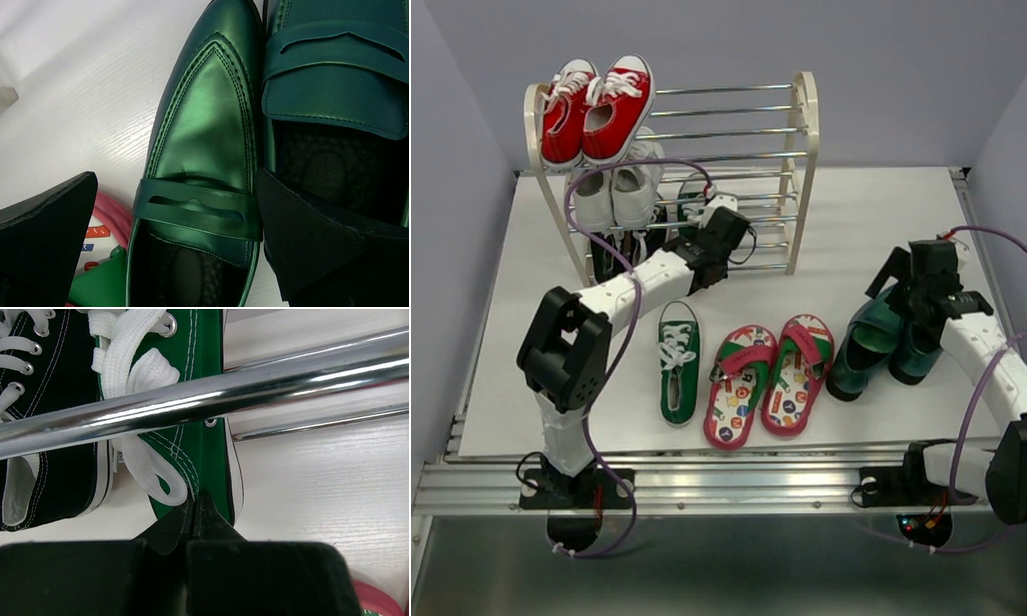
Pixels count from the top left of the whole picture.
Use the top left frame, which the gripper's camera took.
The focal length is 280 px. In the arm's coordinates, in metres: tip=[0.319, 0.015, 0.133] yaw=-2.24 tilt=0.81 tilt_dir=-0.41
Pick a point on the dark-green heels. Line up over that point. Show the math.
Dark-green heels: pixel (201, 131)
Spot straight below the gripper: (197, 159)
Error right in the image: about 0.003 m
Error up in the image: about 0.020 m
Image right, in the arm's axes = (cos(yaw), sin(yaw)) = (cos(-2.24), sin(-2.24)) = (-0.620, -0.784)
Image up, in the arm's axes = (-sin(yaw), cos(yaw)) = (0.784, -0.620)
Move = error right * image right + error up * image up = 0.003 * (-0.620, -0.784) + 0.020 * (0.784, -0.620) = (0.014, -0.015) m
New position = tip + move = (0.319, 0.015) + (0.014, -0.015) = (0.333, 0.000) m
Distance to move = sqrt(0.014^2 + (-0.015)^2) = 0.021 m
Lined up to begin with (within 0.02 m)? 0.021 >= 0.02, so no
